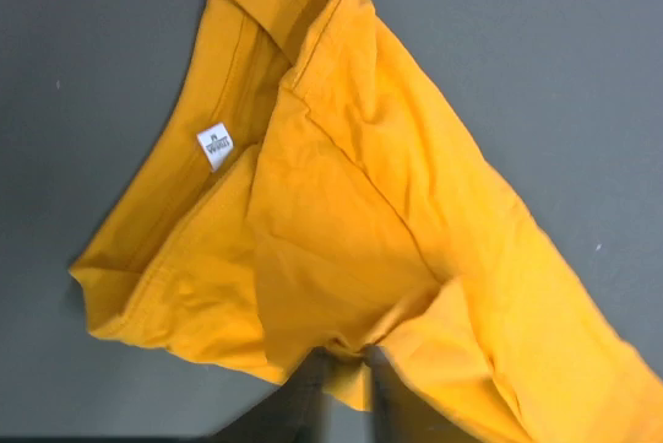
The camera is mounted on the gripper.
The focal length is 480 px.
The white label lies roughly 0.122 m from the fingertips.
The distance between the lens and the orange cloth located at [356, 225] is 0.246 m.
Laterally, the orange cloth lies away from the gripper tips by 0.005 m right.
